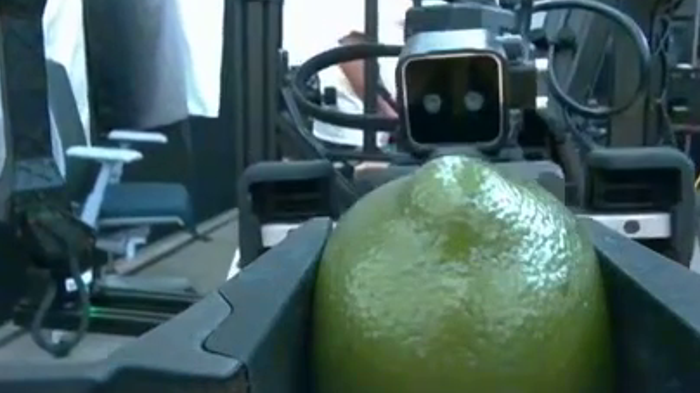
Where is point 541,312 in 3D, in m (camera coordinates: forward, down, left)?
(0.079, 0.016, -0.027)

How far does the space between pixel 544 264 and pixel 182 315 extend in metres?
0.050

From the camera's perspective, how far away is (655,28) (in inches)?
16.81

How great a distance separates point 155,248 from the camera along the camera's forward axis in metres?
2.913

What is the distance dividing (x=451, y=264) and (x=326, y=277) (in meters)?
0.020

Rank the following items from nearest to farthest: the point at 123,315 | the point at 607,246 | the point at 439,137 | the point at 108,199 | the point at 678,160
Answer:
the point at 607,246 < the point at 678,160 < the point at 439,137 < the point at 123,315 < the point at 108,199

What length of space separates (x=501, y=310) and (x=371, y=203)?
28 millimetres

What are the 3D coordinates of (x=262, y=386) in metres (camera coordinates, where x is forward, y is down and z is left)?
(0.070, 0.022, 0.010)

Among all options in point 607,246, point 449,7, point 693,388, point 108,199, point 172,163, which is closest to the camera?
point 693,388

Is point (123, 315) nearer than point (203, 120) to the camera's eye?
Yes

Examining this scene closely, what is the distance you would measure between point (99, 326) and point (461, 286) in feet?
2.122

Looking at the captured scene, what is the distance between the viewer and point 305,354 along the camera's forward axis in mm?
87

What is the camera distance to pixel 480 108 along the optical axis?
239 mm

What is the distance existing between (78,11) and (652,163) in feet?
10.208

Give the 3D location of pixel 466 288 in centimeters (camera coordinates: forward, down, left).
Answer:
(8.0, 1.3, -1.7)

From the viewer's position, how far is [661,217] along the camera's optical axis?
21.3 centimetres

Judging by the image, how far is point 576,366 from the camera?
8.0 cm

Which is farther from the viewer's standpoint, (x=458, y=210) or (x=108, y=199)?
(x=108, y=199)

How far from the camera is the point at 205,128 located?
338.8 centimetres

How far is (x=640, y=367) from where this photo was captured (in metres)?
0.078

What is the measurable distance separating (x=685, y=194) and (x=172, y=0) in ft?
11.327

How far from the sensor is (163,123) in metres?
3.274

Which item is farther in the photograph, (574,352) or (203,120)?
(203,120)
